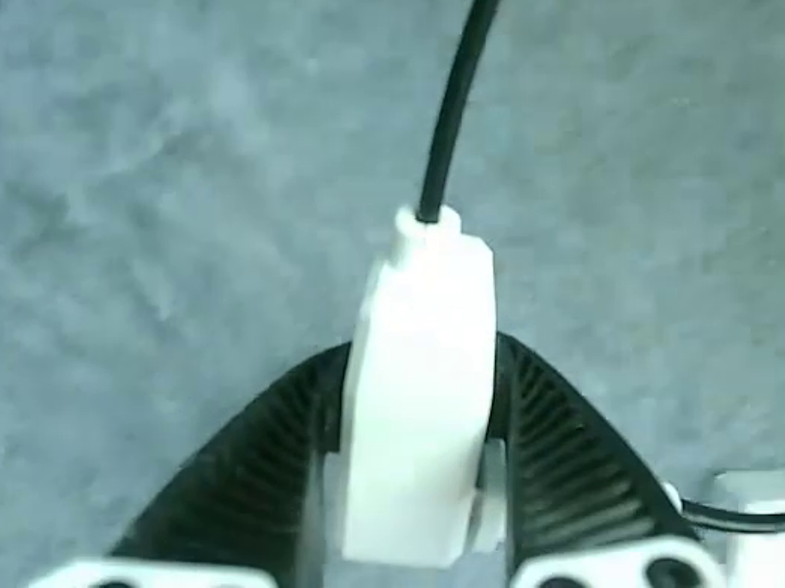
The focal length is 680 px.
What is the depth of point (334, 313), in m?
0.18
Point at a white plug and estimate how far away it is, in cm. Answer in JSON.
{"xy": [427, 303], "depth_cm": 11.0}
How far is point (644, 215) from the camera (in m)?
0.19
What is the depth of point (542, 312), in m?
0.19
